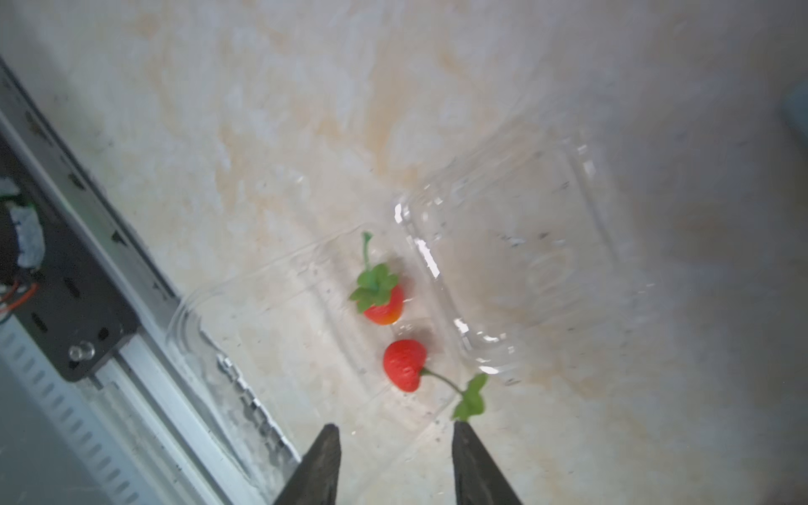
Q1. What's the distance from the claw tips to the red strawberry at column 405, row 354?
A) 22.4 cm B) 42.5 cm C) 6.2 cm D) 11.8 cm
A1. C)

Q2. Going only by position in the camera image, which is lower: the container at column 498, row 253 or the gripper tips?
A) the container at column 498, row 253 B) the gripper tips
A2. B)

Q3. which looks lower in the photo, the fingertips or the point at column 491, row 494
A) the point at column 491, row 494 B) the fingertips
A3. A)

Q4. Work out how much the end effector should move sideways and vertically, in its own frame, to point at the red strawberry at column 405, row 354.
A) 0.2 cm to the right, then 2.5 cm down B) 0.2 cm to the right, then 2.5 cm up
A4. A)

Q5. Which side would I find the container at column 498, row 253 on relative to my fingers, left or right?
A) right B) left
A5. A)

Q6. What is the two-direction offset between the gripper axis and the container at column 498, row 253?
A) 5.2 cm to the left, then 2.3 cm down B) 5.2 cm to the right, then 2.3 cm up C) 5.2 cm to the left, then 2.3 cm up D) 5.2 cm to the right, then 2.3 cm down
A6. B)

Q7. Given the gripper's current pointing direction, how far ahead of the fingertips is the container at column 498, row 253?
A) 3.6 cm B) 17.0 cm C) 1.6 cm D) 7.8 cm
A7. D)

